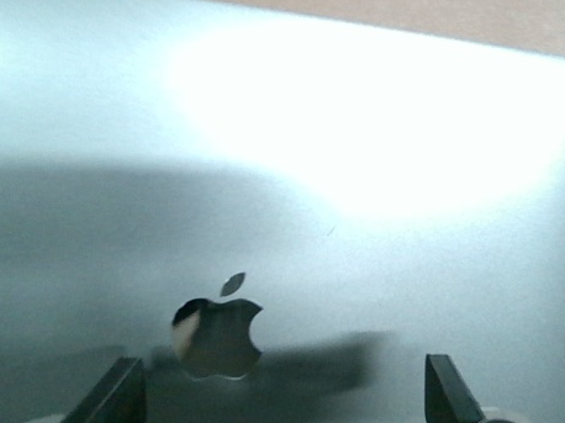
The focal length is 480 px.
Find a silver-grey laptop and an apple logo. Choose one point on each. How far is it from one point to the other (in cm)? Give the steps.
Silver-grey laptop: pixel (131, 149), depth: about 15.7 cm
Apple logo: pixel (210, 333), depth: about 16.6 cm
Gap across the image: about 6.8 cm
Depth gap = 16.6 - 15.7 = 0.9 cm
Distance = sqrt(gap across the image^2 + depth gap^2) = sqrt(6.8^2 + 0.9^2) = 6.9 cm
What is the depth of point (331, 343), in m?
0.176
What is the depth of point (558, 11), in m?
0.192
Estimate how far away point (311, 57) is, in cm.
16.8
